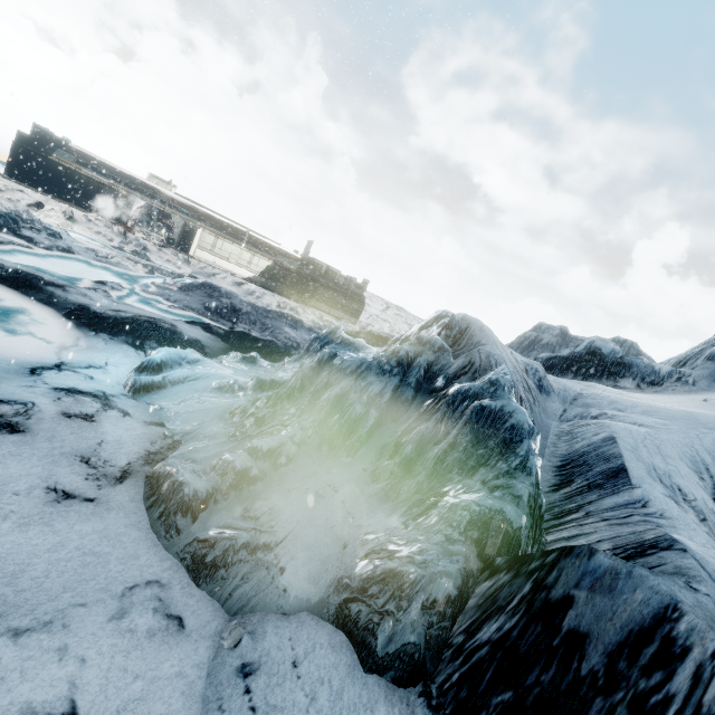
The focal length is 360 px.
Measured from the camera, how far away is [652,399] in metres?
13.5

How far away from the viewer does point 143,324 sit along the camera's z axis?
480 inches

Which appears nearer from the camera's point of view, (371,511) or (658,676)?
(658,676)

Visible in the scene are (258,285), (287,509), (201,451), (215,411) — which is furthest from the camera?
(258,285)

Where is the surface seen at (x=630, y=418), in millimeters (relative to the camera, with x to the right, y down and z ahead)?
(6745, 1504, 8828)

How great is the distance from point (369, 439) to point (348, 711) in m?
3.52

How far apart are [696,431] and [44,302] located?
1910 centimetres

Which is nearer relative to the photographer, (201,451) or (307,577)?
(307,577)

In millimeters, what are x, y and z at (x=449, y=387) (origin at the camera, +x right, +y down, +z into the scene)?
(1662, 534, 6445)

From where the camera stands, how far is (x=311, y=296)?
127 feet

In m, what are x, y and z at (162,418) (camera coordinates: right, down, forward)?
(-4.33, 1.35, 7.95)

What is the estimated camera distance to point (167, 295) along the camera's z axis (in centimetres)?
1936

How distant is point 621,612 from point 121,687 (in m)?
4.79

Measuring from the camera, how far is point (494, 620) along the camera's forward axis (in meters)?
3.83

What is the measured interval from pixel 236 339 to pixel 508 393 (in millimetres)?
12138

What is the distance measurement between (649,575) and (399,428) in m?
3.93

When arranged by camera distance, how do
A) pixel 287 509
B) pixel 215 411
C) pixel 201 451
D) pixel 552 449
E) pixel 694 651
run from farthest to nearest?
pixel 215 411, pixel 552 449, pixel 201 451, pixel 287 509, pixel 694 651

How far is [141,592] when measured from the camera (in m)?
4.44

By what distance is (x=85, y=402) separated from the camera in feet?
23.4

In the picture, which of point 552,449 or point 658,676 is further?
point 552,449

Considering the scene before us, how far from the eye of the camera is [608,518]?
16.3 feet

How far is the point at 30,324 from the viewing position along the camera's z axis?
10.3m

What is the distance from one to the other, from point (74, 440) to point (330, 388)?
4.51m
